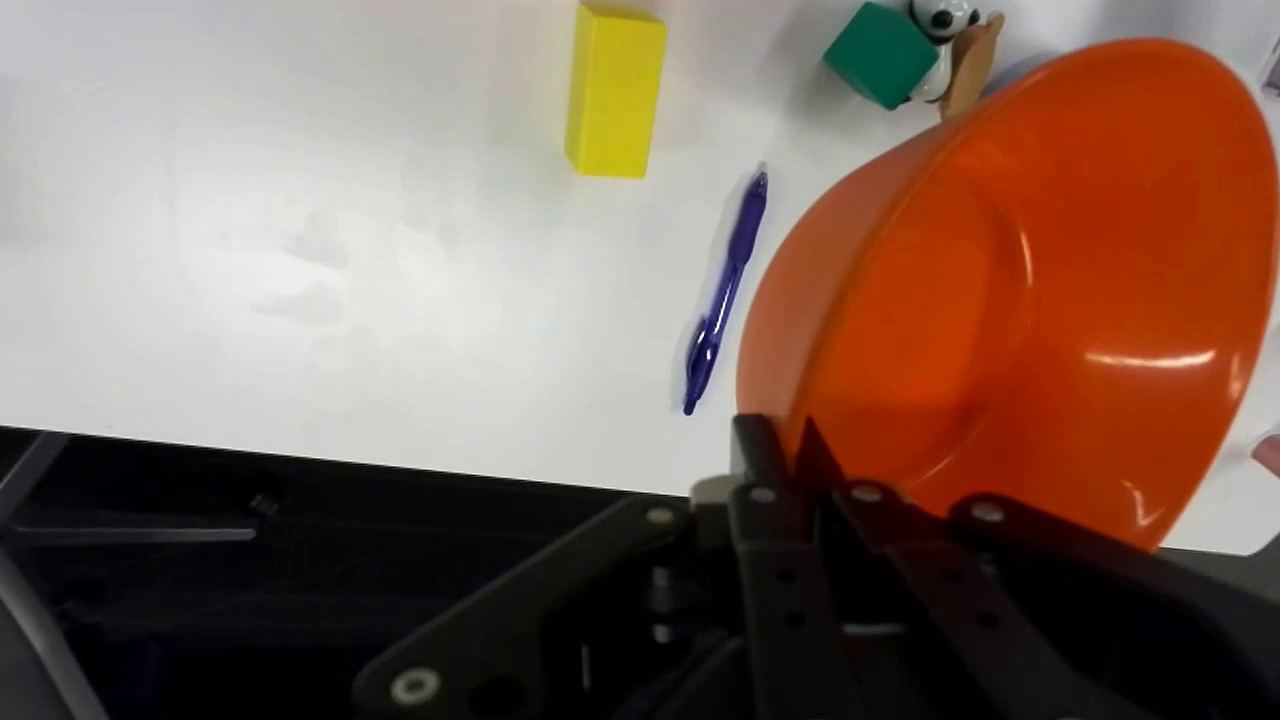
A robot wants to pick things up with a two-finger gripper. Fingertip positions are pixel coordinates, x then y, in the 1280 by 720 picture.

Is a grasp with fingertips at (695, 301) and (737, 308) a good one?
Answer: Yes

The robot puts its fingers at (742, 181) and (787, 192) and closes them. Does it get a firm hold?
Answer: No

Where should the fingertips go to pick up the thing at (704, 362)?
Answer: [[690, 299], [743, 304]]

